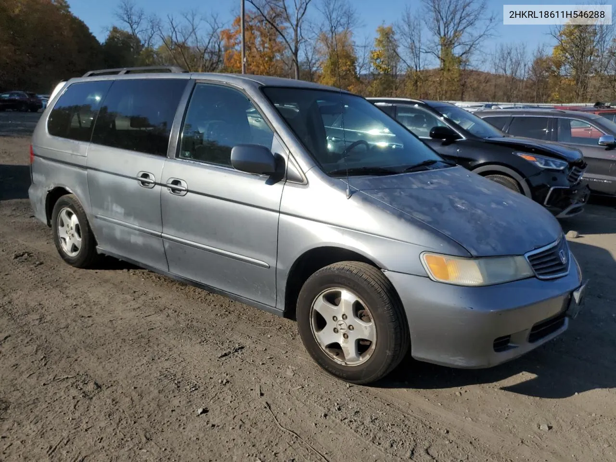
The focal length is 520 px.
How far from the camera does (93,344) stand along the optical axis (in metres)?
3.54

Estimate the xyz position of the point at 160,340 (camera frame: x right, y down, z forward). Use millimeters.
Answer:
(-1025, 764, 3613)

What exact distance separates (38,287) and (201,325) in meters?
1.72

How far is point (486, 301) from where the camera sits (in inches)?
107

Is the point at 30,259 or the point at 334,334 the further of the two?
the point at 30,259

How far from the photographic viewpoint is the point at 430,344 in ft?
9.33

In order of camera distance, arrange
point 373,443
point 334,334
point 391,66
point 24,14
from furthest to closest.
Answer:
point 24,14 > point 391,66 > point 334,334 > point 373,443

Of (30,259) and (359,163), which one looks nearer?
(359,163)

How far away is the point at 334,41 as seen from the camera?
14.0 ft

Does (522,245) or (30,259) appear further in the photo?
(30,259)

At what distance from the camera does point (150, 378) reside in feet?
10.2

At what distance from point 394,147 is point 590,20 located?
35.0 meters

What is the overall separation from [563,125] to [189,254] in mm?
7831

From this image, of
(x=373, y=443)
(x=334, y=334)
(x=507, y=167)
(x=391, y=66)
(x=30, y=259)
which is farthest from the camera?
(x=391, y=66)

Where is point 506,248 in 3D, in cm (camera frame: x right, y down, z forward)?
(110, 10, 290)

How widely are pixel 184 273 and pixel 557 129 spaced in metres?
7.76

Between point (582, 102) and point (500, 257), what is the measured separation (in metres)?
36.4

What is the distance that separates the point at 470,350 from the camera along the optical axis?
2.79 m

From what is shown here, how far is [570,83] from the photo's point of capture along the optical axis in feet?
119

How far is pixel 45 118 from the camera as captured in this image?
17.5ft

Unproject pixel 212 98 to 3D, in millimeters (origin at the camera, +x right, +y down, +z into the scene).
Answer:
(-721, -1000, 3922)

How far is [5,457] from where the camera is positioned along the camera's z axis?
240cm

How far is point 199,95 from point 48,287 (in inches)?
86.2
